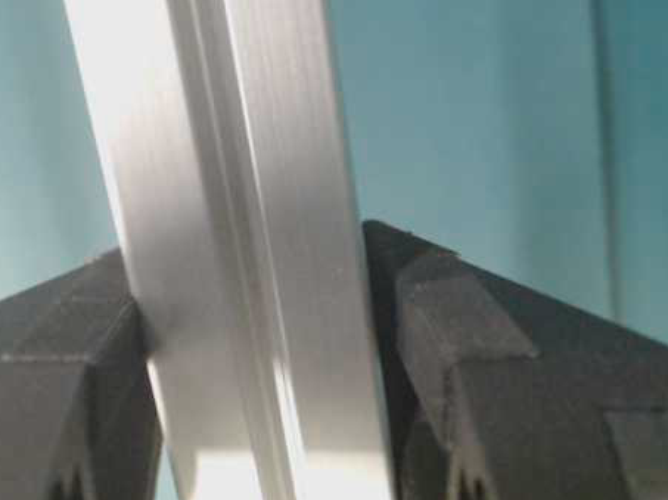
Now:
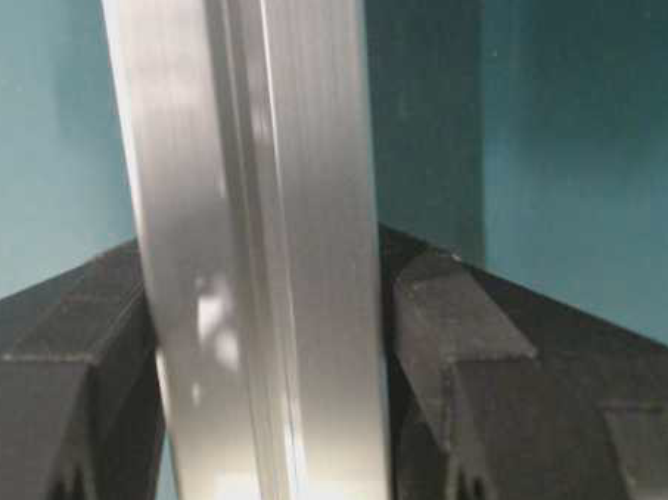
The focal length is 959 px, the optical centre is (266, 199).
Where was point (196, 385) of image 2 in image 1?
moved
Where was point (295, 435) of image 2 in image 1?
moved
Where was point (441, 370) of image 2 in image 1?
on the gripper
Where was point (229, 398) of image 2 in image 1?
moved
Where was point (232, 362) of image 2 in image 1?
moved
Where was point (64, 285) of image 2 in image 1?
on the gripper
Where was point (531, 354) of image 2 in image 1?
on the gripper
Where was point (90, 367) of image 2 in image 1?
on the gripper
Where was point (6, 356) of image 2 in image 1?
on the gripper
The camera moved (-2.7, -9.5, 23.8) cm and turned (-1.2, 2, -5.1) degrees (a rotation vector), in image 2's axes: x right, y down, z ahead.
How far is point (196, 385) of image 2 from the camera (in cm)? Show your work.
Same point in image 1: it moved, so can't triangulate
Estimated depth ≈ 11.9 cm
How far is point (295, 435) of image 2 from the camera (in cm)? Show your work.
Same point in image 1: it moved, so can't triangulate
Estimated depth ≈ 12.3 cm
